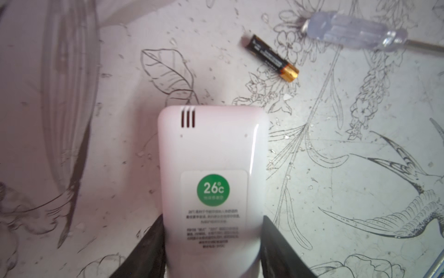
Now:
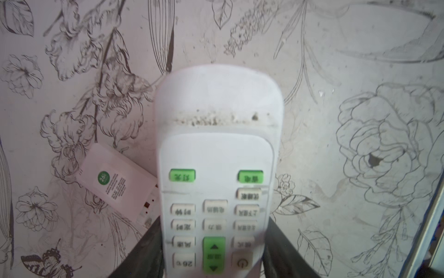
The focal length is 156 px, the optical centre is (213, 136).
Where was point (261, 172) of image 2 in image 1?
moved
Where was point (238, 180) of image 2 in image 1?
moved
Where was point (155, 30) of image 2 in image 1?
[53, 116]
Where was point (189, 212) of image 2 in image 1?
moved
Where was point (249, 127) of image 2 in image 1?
moved
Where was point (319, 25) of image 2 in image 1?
[308, 172]
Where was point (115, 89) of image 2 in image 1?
out of view
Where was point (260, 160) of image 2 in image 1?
moved
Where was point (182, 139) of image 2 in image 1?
moved
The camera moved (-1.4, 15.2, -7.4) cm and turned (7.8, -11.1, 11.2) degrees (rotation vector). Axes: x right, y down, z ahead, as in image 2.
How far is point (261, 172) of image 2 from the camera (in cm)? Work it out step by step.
In image 1: it moved, so can't triangulate
Depth ≈ 6.9 cm
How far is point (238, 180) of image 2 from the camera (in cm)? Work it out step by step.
In image 1: it moved, so can't triangulate
Depth ≈ 6.9 cm
